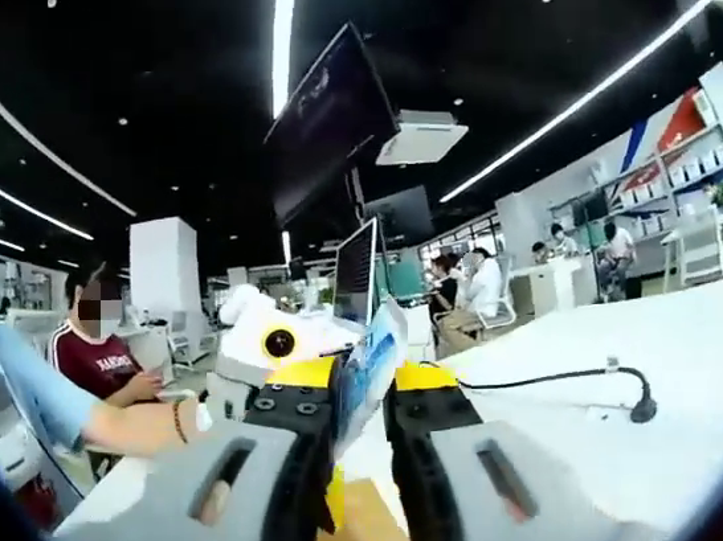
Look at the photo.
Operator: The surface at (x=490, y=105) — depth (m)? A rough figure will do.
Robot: 2.7
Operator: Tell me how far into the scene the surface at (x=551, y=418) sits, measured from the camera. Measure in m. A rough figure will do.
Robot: 0.3
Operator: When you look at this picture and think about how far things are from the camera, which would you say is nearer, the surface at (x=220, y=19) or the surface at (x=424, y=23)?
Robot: surface at (x=220, y=19)
